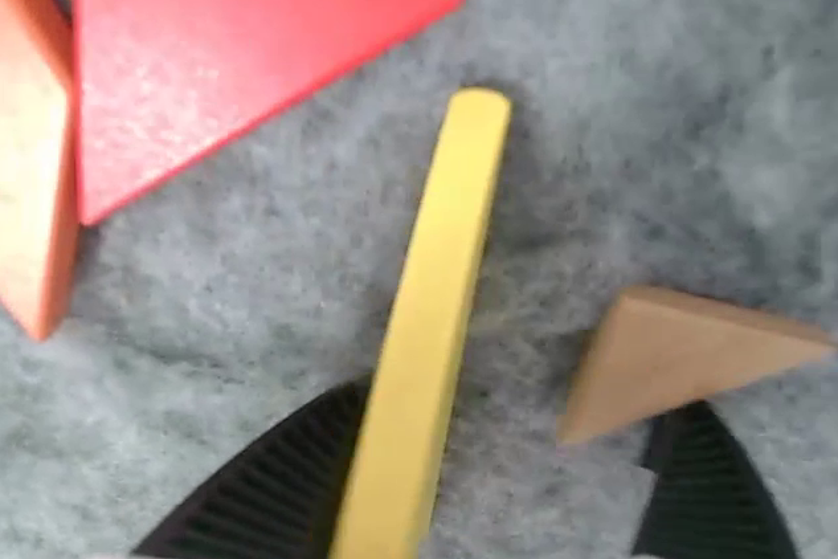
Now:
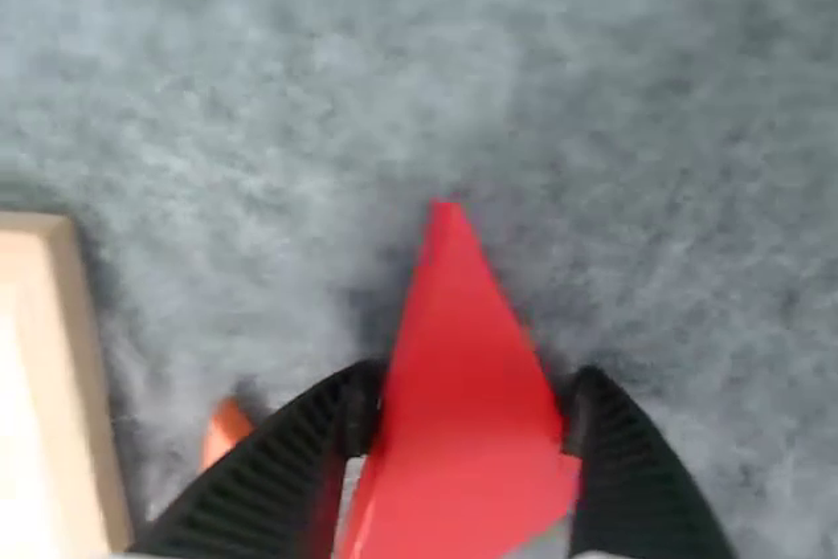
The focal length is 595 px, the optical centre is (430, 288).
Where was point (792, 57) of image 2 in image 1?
out of view
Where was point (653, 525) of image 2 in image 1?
on the gripper
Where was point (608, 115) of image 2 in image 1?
out of view
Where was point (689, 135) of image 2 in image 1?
out of view
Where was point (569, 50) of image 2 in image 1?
out of view
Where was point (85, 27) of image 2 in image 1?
out of view
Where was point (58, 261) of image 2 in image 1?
out of view
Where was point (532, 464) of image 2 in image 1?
out of view
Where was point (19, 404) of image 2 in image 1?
out of view
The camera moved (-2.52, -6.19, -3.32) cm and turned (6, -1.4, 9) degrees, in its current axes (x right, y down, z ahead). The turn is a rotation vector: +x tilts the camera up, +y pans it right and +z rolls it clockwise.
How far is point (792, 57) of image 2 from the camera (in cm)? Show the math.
Same point in image 1: out of view, so can't triangulate
Depth by eye ≈ 9.0 cm
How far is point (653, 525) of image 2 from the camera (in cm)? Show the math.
Same point in image 1: it moves with the camera, so can't triangulate
Depth by eye ≈ 8.4 cm
